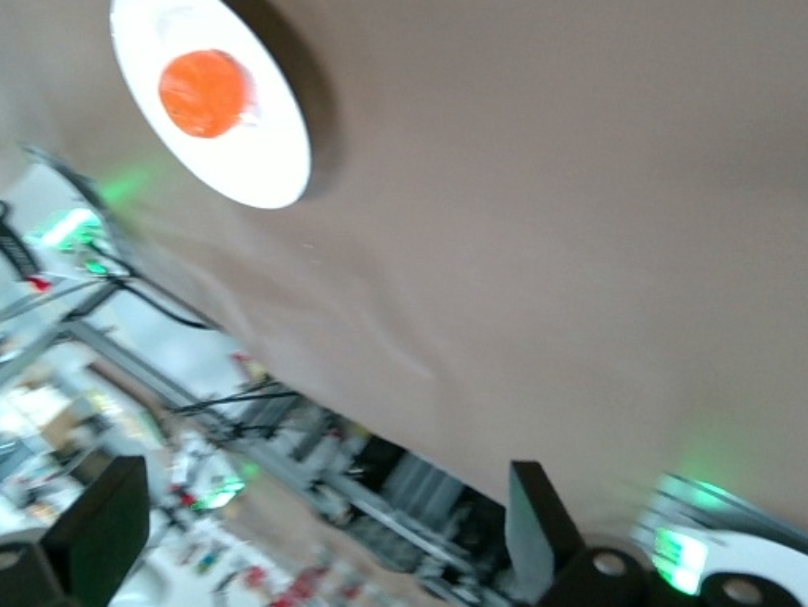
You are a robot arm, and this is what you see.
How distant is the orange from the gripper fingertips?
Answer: approximately 40.0 centimetres
